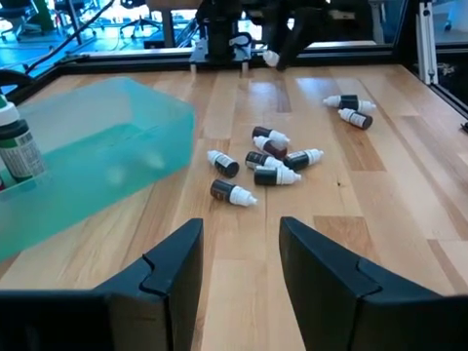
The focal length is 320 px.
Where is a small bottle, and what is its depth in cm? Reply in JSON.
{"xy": [226, 191], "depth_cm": 31.0}
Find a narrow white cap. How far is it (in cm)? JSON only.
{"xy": [3, 116], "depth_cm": 30.6}
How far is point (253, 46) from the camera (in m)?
0.68
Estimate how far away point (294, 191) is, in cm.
32.6
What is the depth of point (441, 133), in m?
0.40
